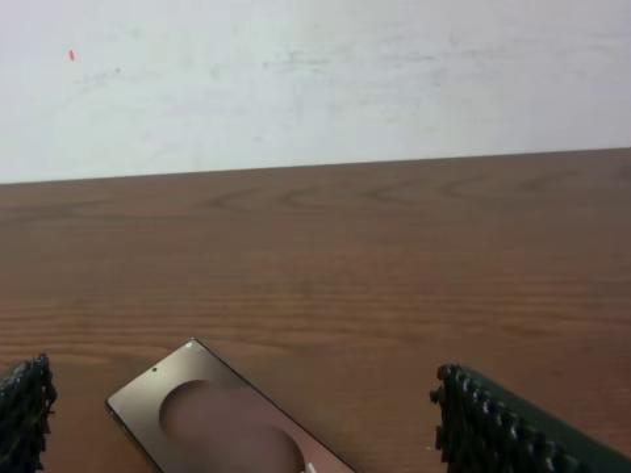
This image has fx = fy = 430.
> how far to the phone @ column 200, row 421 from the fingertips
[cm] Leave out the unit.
18.4
